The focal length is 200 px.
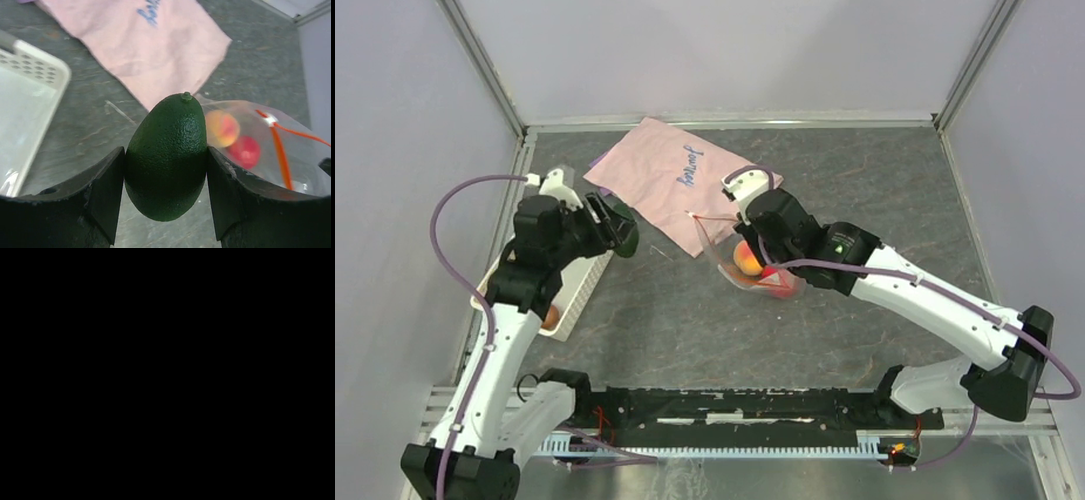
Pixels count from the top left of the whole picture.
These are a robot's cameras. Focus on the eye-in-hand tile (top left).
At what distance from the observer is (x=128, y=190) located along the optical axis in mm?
135

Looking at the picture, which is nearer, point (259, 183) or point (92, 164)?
point (259, 183)

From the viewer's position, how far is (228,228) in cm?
8.8

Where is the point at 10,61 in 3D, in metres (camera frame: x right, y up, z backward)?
(-0.207, 0.081, -0.261)

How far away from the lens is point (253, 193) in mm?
65

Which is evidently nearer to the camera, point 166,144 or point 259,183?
point 259,183

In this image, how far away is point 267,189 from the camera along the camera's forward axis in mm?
71

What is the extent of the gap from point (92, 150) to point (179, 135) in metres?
0.26

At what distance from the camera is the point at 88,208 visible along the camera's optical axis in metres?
0.07

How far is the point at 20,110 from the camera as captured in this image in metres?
0.29

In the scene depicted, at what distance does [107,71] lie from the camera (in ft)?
1.19

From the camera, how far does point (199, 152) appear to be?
0.12 m

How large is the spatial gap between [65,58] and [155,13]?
20.2 cm

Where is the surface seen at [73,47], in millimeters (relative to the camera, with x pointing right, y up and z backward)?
(-161, 128, -337)

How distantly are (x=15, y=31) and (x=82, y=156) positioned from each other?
21.1 centimetres

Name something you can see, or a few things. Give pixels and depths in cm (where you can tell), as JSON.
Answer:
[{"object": "bag", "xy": [305, 171]}, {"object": "dark green fruit", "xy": [166, 157], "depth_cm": 11.7}]

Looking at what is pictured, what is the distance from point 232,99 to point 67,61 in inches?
15.45

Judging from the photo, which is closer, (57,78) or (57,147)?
(57,78)
